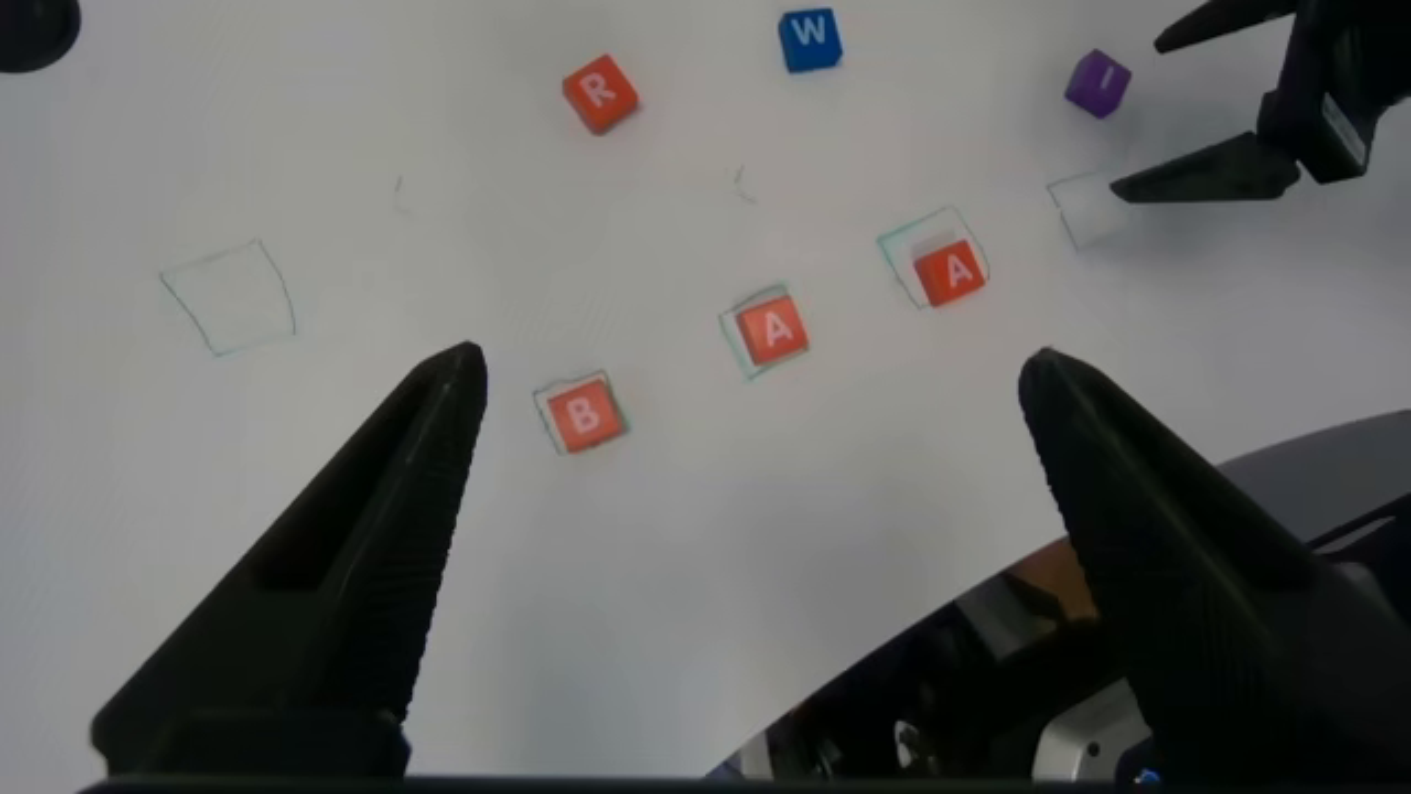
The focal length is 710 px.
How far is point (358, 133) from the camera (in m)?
0.372
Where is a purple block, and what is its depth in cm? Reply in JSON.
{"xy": [1099, 80], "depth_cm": 43.9}
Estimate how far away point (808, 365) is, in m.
0.406
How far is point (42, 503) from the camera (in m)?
0.333
